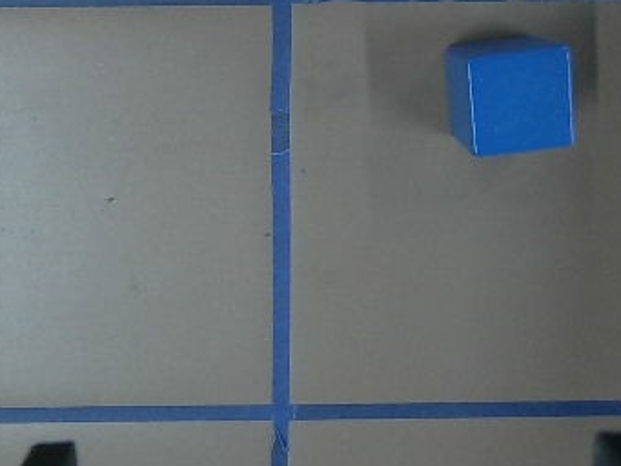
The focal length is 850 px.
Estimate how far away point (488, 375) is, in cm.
49.1
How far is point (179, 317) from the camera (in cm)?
48.1
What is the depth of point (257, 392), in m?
0.49
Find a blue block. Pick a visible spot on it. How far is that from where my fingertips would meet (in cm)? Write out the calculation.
Where the fingertips would meet: at (330, 458), depth ≈ 16.0 cm
Blue block: at (509, 86), depth ≈ 40.0 cm
Forward = object depth − fingertip depth = 40.0 − 16.0 = 24.0 cm
Right of the fingertips ≈ 10.2 cm
Down from the fingertips ≈ -9.0 cm
Distance = √(forward² + right² + down²) = √(24.0² + 10.2² + (-9.0)²) = 27.6 cm
